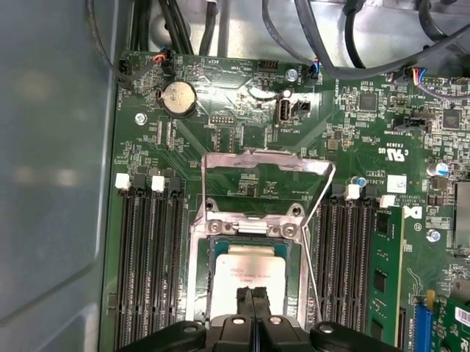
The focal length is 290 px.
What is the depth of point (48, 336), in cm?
12.9
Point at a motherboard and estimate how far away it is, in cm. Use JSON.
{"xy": [248, 163], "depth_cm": 13.2}
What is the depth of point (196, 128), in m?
0.186
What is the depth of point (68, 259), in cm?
14.2
